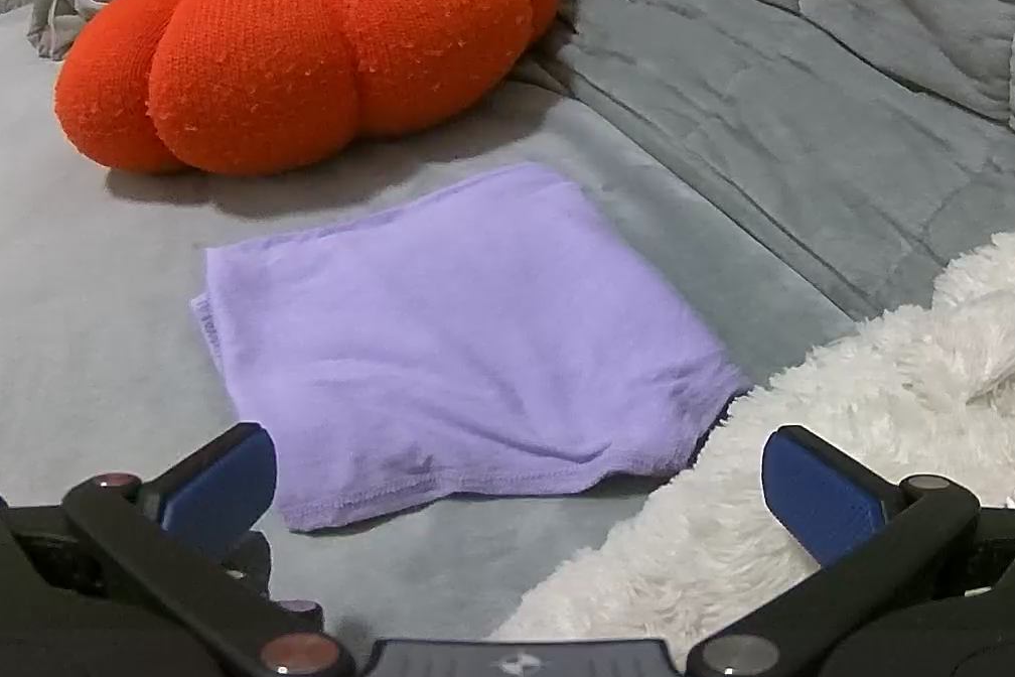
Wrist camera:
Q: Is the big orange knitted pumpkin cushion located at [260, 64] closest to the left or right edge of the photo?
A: left
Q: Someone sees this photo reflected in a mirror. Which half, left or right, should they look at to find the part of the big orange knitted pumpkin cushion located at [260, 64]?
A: right
